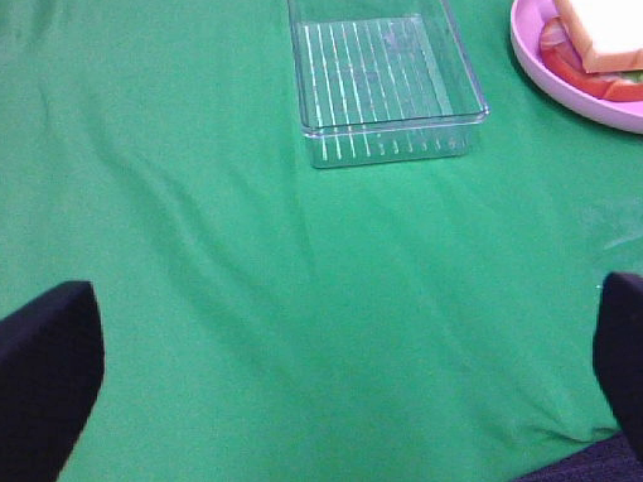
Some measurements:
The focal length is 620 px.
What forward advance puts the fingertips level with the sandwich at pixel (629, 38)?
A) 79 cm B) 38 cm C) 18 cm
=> B)
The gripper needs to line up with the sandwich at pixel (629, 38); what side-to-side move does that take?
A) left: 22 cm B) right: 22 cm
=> B)
